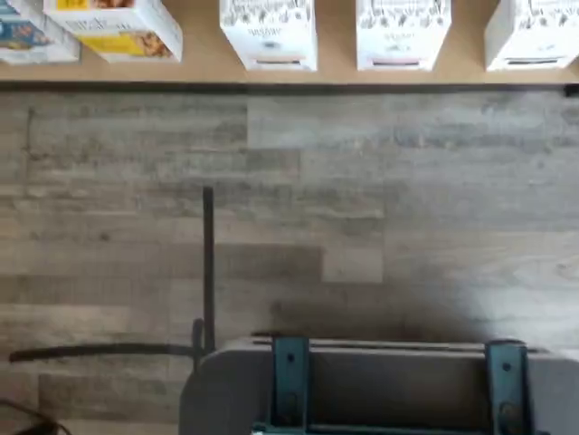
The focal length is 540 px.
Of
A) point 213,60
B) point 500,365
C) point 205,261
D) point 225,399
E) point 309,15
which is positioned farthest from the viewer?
point 205,261

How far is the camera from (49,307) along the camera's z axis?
101.9cm

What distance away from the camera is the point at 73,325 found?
1.01 m

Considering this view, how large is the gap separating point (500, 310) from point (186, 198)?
58.4cm

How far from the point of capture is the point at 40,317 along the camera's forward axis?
102.0 cm

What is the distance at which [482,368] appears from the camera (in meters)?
0.63

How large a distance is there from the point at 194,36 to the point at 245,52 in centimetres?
14.5

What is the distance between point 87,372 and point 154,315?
16.1 centimetres

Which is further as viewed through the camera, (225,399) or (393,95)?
(393,95)

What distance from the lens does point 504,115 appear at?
0.94 m

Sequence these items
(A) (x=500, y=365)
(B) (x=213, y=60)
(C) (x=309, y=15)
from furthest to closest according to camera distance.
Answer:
(B) (x=213, y=60) → (C) (x=309, y=15) → (A) (x=500, y=365)

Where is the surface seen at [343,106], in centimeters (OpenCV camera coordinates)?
(8.3, -21.6, 97.5)

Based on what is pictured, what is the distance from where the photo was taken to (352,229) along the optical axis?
0.96 meters

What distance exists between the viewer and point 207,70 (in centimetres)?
92.8

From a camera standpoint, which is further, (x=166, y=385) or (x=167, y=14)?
(x=166, y=385)

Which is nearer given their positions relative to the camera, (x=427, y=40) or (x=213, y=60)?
(x=427, y=40)

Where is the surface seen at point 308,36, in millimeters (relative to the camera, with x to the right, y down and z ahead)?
(17, -269, 773)

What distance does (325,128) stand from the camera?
3.203 ft

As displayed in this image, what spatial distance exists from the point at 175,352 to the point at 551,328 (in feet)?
2.13

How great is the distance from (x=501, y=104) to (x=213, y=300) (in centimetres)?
61.0

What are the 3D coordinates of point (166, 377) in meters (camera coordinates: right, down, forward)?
(-0.236, 0.269, 0.985)

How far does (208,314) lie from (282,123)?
1.207 feet

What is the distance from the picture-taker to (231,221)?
98.7 centimetres
